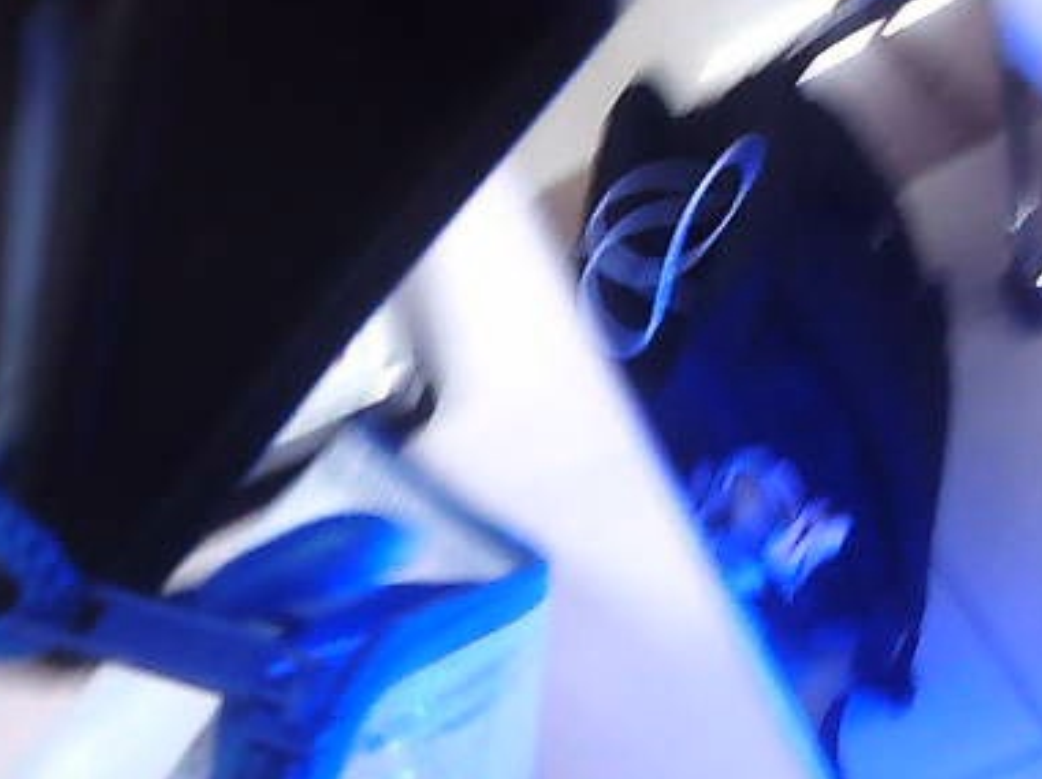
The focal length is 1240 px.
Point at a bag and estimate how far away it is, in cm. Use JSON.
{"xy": [747, 252], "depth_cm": 88.4}
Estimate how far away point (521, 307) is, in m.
0.398
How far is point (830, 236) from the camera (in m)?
0.943
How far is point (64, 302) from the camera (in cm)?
11.2
